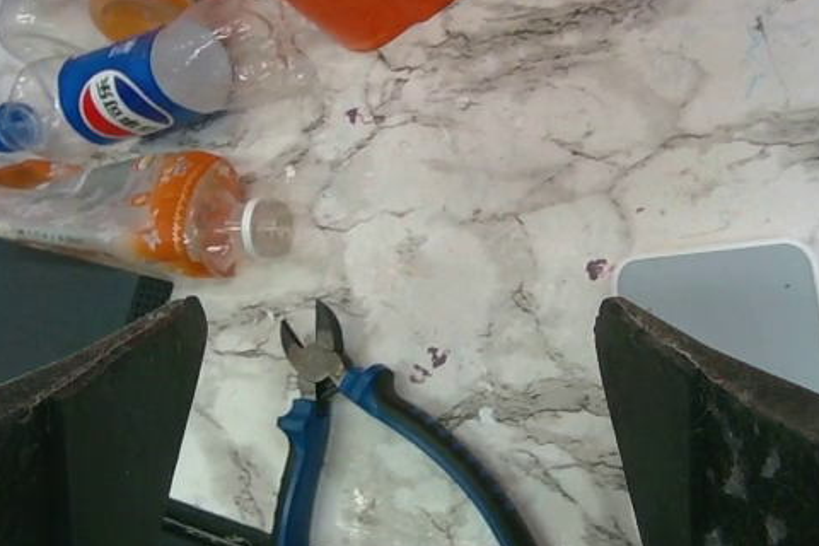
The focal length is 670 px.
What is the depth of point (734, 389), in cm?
9.1
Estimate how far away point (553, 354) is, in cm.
27.5
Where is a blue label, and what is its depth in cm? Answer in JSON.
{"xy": [113, 98], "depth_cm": 35.6}
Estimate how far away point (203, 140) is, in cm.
39.4
